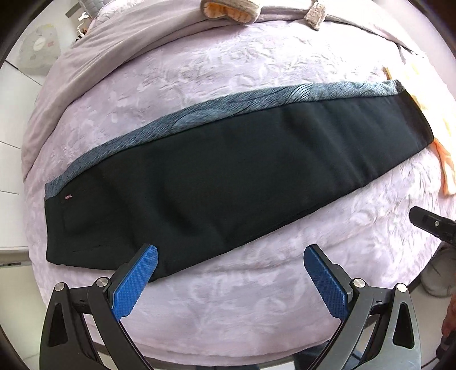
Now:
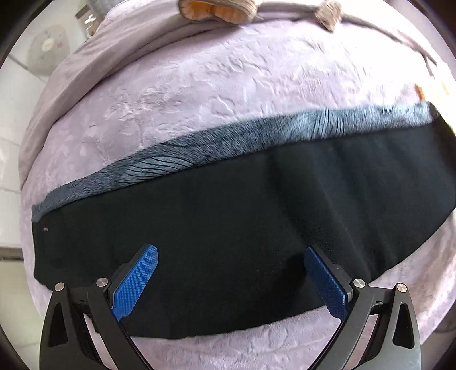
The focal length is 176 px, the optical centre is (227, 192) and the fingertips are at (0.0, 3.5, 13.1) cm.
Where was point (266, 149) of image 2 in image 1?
[281, 105]
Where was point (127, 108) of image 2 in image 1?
[164, 81]
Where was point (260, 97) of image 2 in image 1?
[270, 75]
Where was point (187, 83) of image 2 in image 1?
[216, 64]
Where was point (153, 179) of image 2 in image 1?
[204, 124]
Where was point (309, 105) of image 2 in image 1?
[304, 81]
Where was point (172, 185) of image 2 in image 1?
[218, 129]
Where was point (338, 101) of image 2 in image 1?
[323, 79]
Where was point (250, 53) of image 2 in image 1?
[260, 46]
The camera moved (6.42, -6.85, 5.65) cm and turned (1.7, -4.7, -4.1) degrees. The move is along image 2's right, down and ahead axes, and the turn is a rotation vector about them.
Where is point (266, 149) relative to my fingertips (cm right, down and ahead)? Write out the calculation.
Match in image 1: (281, 105)
Lens distortion: too large to triangulate
Estimated depth: about 15.7 cm
Right of the camera: about 3.6 cm
Down from the camera: about -4.0 cm
From the fingertips = (right, down, depth) - fingertips = (3.6, -4.0, 15.7) - (0.0, 3.5, 13.1) = (3.6, -7.5, 2.6) cm
If I closed now, would that point be between the fingertips? no
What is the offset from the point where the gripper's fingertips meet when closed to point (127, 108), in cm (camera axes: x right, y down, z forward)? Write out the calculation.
Match in image 1: (164, 81)
Lens distortion: too large to triangulate
Estimated depth: about 19.7 cm
Right of the camera: about -14.2 cm
Down from the camera: about -11.8 cm
From the fingertips = (right, down, depth) - fingertips = (-14.2, -11.8, 19.7) - (0.0, 3.5, 13.1) = (-14.2, -15.3, 6.6) cm
If I closed now, would that point be between the fingertips? no
